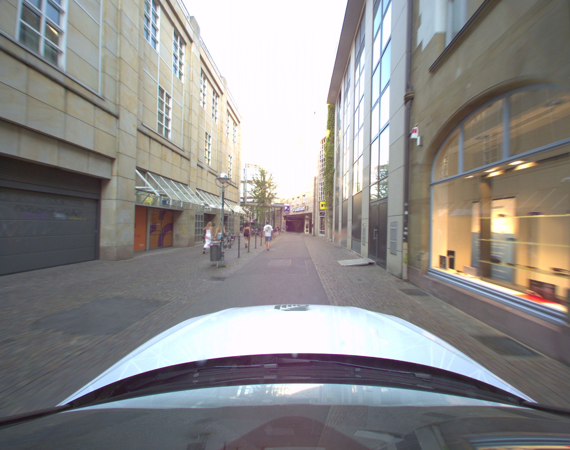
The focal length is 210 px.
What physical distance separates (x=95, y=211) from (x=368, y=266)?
10.4 meters

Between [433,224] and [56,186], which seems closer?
[433,224]

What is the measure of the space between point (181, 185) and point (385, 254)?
37.3ft

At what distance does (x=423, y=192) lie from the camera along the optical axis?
5.28 m

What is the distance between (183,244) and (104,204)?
559 cm

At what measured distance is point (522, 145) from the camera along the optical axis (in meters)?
4.32

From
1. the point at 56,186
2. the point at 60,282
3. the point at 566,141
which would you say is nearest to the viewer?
the point at 566,141

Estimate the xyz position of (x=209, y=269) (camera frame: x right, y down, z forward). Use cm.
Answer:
(-278, 158, 744)

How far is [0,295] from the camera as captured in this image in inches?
174

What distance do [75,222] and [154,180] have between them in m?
3.33

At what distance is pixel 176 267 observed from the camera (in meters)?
7.53

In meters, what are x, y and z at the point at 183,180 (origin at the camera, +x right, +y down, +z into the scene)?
(-6.32, -2.56, 12.72)

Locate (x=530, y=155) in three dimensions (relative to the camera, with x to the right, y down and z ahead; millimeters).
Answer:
(3367, -938, 2967)

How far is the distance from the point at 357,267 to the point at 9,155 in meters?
10.2

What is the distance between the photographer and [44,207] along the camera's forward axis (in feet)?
21.3

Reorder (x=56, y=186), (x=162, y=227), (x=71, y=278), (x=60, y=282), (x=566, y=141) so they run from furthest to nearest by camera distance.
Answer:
(x=162, y=227)
(x=56, y=186)
(x=71, y=278)
(x=60, y=282)
(x=566, y=141)

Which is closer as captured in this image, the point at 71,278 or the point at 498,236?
the point at 498,236

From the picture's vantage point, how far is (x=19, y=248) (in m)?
5.92

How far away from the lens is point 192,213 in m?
13.7

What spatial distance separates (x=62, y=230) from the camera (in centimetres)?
694

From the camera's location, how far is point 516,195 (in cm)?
442

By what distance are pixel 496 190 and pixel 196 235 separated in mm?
15379

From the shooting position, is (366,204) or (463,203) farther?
(366,204)
